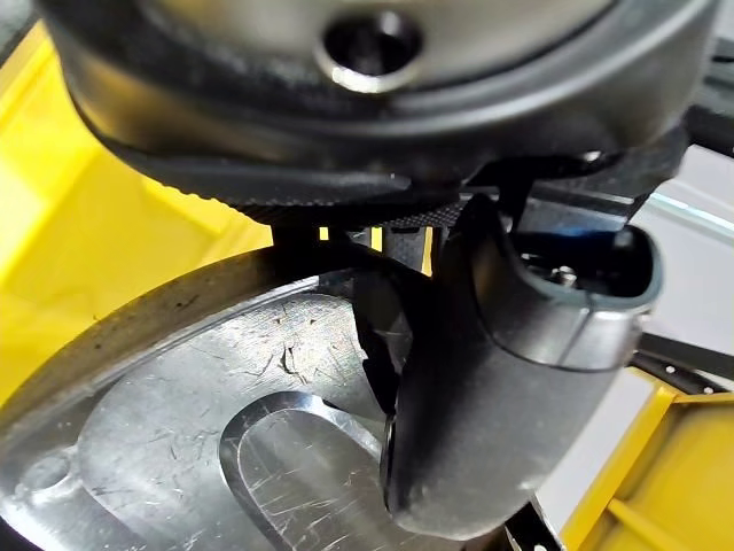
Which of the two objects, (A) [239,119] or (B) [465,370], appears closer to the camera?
(A) [239,119]

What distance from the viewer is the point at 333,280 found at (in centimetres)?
9.2

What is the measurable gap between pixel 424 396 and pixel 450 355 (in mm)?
15

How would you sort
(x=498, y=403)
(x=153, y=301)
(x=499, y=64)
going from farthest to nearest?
(x=153, y=301) > (x=498, y=403) > (x=499, y=64)

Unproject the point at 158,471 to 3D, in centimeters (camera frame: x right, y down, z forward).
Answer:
(-7.4, 6.0, 11.5)

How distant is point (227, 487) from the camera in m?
0.125

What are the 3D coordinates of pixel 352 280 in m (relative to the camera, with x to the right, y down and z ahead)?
(-0.008, -0.002, 0.092)

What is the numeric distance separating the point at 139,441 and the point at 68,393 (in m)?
0.033

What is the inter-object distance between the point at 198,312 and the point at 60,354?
4.3 centimetres

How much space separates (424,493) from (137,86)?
0.097 meters

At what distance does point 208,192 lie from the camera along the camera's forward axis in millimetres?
62

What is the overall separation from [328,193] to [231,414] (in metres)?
0.088

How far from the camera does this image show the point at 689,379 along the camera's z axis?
1.883 ft

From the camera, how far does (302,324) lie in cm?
10.3

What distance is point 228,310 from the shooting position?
3.42 inches

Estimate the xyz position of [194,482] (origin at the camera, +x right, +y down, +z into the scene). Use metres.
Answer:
(-0.066, 0.068, 0.121)

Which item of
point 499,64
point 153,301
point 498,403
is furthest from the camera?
point 153,301

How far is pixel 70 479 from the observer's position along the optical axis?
0.100 m

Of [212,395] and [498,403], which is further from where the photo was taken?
[212,395]

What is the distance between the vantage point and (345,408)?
0.116m

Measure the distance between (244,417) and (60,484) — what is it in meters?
0.052

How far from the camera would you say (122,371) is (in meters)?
0.086

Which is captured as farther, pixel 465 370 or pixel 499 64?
pixel 465 370
